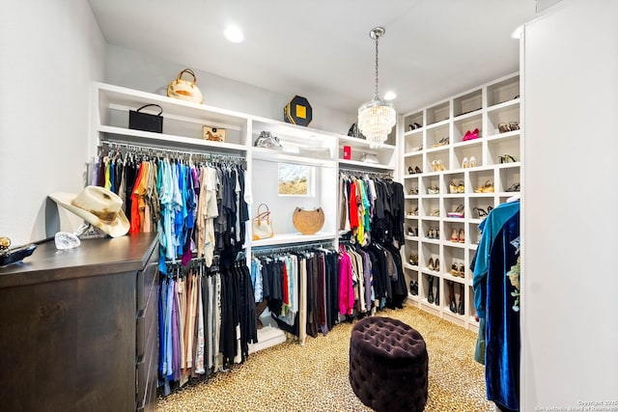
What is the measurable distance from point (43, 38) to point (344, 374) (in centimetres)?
274

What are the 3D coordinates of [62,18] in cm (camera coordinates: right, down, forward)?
(-125, -95, 119)

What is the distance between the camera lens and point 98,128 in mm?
1718

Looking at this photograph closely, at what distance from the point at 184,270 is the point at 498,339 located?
2.28m

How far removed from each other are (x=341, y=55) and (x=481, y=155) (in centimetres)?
208

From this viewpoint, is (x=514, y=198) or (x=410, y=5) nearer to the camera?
(x=514, y=198)

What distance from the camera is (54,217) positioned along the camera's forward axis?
115cm

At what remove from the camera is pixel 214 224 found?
2.01m

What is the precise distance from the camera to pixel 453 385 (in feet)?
6.04

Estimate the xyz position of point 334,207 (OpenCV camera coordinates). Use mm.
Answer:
(309, 23, 2854)

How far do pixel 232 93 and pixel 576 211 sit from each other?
274cm

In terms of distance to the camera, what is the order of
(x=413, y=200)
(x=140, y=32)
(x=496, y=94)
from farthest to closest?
(x=413, y=200) > (x=496, y=94) > (x=140, y=32)

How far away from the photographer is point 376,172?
11.6 feet

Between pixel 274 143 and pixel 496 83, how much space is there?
2458mm

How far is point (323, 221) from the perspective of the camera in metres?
2.83

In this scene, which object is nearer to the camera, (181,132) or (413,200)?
(181,132)

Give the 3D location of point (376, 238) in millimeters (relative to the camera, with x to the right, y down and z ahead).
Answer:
(909, 445, 3203)

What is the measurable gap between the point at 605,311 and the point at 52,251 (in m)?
1.94

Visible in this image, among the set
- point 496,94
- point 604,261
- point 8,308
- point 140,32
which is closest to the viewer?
point 8,308

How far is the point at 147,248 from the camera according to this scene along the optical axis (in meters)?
0.93

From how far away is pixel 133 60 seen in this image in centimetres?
209

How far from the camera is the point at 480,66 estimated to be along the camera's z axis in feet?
7.41

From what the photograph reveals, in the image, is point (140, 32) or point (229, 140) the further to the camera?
point (229, 140)
